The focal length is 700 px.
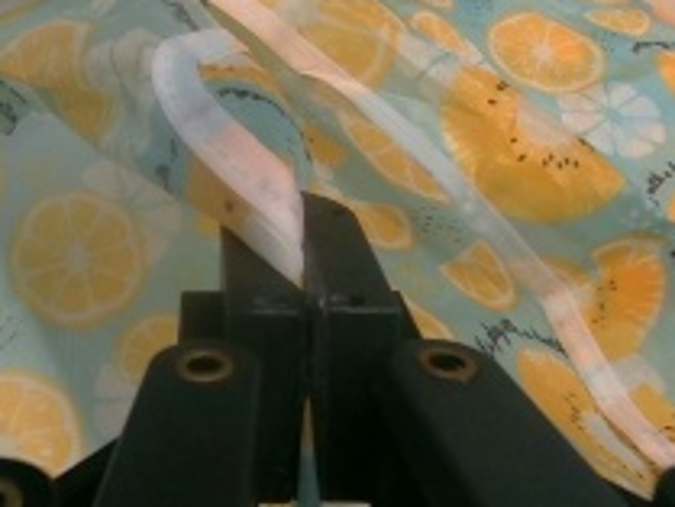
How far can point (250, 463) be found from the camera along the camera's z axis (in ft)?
0.196

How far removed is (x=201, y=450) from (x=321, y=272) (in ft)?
0.102

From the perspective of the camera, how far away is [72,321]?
0.220m

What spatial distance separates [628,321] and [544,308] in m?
0.028

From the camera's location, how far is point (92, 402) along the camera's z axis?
218mm

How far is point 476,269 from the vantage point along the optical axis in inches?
9.80

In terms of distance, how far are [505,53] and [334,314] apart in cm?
27.6

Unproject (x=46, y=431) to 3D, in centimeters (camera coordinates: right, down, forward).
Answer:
(-9.2, 5.6, 21.3)

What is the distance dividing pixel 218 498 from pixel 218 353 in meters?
0.021

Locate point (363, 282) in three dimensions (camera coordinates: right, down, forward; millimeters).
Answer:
(3, 3, 85)

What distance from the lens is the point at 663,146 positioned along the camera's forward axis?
30.6cm

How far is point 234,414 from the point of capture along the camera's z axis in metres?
0.065

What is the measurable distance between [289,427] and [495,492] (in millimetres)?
31

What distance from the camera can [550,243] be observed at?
0.256 m

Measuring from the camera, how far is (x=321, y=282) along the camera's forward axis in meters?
0.084

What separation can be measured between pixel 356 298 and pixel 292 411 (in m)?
0.016

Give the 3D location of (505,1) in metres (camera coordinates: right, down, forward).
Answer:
(0.078, -0.120, 0.344)

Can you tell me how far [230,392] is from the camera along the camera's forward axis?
0.223ft
